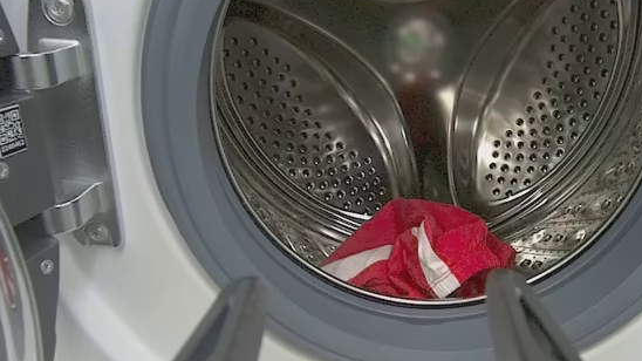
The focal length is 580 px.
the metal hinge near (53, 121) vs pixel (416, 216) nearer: The metal hinge near (53, 121).
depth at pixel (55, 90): 27.9 centimetres.
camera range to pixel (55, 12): 27.5 centimetres.
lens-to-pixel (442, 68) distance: 56.0 centimetres.
